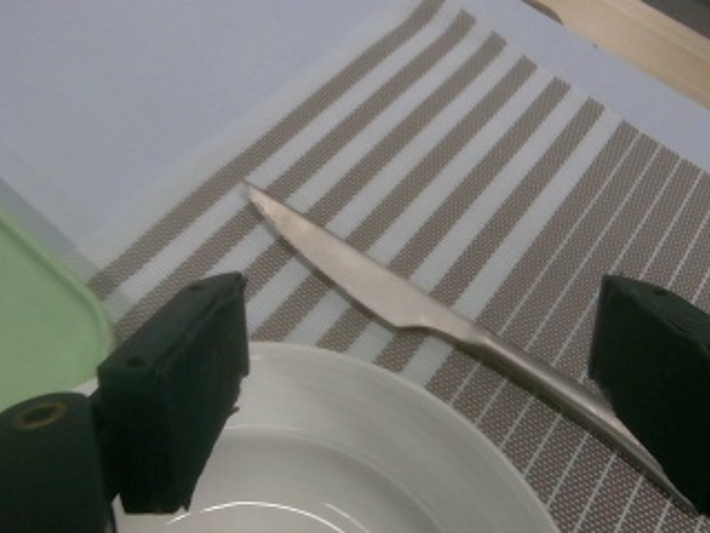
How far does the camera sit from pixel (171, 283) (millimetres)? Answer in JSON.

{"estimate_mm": 211}

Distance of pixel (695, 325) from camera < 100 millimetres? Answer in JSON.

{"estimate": true}

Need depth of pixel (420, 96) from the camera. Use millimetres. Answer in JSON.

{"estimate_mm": 265}

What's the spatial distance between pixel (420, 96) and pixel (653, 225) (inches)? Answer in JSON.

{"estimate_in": 5.5}

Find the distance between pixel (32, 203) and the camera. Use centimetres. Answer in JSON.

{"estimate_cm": 22.4}

